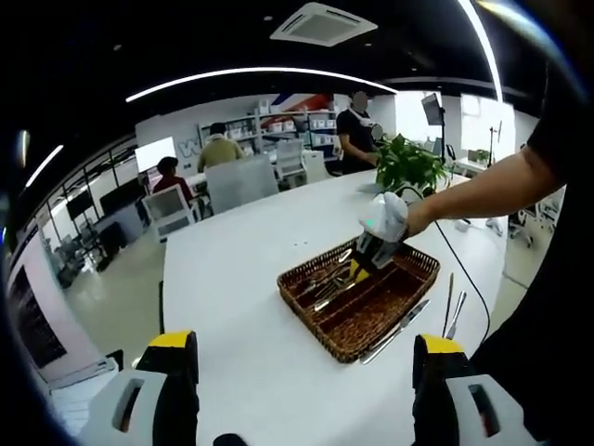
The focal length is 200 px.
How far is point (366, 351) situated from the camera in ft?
1.03

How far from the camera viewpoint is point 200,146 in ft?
13.58

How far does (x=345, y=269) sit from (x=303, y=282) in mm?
112

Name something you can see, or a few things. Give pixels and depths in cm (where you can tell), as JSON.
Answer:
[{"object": "potted plant", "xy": [406, 165], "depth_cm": 71.1}, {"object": "tray", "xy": [362, 321], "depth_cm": 37.8}, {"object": "cable", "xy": [464, 269]}]

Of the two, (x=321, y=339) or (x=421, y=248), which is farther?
(x=421, y=248)

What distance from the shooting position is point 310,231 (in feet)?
2.39

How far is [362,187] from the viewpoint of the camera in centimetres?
109.5

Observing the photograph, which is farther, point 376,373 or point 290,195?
point 290,195

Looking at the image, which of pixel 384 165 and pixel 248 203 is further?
pixel 248 203

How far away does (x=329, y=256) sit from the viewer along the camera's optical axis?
535 mm

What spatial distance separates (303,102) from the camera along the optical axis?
187.88 inches

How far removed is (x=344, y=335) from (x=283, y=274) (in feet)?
0.66

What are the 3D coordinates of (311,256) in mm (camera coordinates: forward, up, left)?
(595, -43, -7)

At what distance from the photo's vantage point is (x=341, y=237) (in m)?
0.68

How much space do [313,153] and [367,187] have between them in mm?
2289

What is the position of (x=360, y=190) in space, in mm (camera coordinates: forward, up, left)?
(1084, 305, -298)

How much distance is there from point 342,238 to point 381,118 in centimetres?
627.1

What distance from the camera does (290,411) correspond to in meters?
0.23
